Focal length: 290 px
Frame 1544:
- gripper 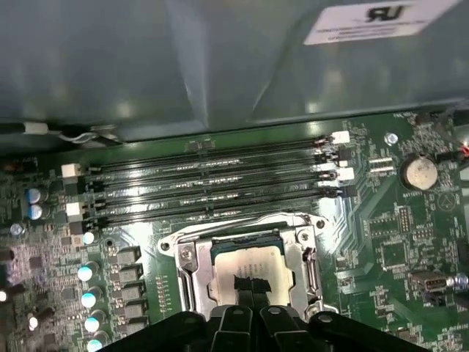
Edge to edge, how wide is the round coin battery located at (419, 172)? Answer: approximately 0.023 m
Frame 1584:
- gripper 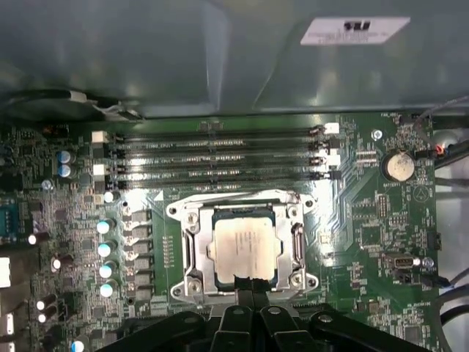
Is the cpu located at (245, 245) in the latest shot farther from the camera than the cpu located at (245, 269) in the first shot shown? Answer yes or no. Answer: yes
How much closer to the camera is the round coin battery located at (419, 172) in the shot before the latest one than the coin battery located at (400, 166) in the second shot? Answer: 0.027 m
